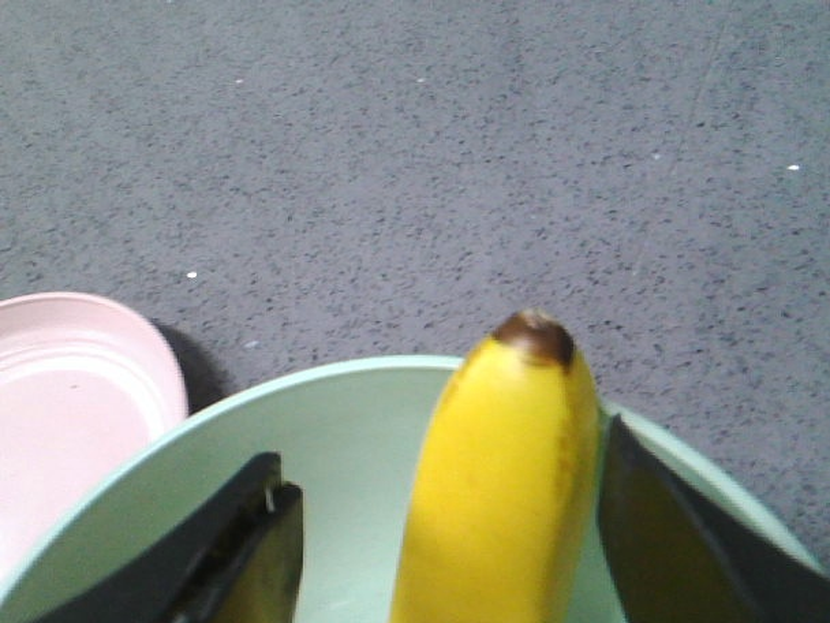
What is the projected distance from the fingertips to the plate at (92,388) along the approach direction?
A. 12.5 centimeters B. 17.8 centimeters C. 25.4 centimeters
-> B
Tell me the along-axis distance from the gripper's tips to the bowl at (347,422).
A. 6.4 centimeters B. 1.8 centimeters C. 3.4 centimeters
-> A
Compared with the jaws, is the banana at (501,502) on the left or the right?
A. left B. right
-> B
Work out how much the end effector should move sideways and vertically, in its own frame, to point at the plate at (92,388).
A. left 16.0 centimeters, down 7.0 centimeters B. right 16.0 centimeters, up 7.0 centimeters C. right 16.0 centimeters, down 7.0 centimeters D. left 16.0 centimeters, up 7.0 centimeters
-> A
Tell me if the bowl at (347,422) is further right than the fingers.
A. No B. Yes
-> A
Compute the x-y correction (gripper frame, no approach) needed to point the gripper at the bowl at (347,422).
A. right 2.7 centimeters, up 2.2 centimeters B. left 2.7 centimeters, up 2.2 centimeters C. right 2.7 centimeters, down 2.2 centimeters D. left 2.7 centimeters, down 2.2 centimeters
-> D
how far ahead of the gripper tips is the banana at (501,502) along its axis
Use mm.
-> 11 millimeters
